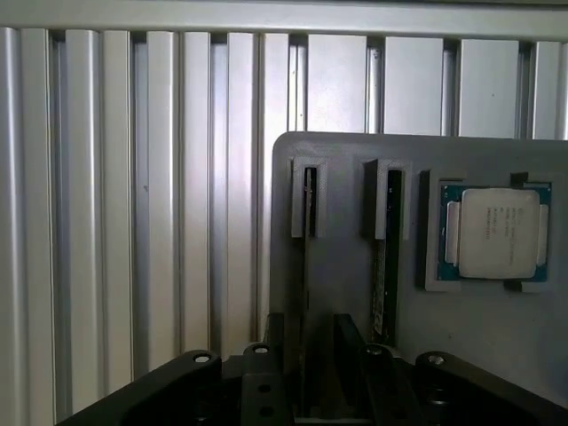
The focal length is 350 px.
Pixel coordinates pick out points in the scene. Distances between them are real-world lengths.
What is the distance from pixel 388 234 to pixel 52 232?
167 millimetres

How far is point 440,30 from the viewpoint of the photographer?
0.585ft

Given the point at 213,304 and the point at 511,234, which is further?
the point at 213,304

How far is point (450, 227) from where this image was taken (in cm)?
16.1

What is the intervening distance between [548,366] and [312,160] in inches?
6.45

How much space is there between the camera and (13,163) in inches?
6.93

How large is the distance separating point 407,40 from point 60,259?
21.3 cm

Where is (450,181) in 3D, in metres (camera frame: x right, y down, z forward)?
(0.079, -0.017, 0.165)

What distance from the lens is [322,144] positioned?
0.17 meters

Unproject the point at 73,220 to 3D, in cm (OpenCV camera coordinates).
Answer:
(-10.8, 0.2, 17.8)

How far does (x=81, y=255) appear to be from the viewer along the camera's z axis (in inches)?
7.04

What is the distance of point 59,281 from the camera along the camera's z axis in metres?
0.18

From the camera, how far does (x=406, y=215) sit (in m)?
0.15

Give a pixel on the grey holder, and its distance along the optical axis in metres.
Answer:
[346,177], 0.172 metres

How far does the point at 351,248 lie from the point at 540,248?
8.9cm

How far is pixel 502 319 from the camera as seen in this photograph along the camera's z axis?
0.580ft

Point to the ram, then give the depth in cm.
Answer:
(306, 222), 15.0 cm
